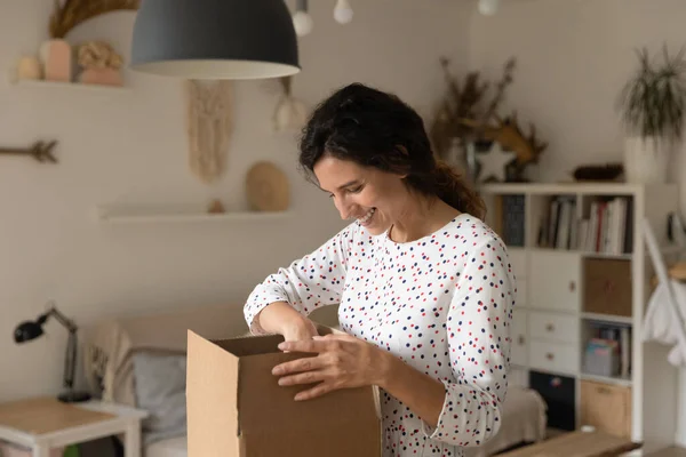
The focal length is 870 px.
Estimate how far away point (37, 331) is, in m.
3.271
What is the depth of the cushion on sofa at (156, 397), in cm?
324.8
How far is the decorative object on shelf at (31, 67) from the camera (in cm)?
315.4
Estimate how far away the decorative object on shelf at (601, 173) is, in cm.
435.2
